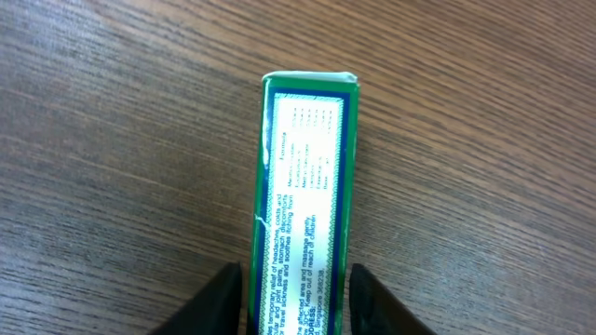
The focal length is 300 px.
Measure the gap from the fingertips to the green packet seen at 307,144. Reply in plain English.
Approximately 4.4 cm.
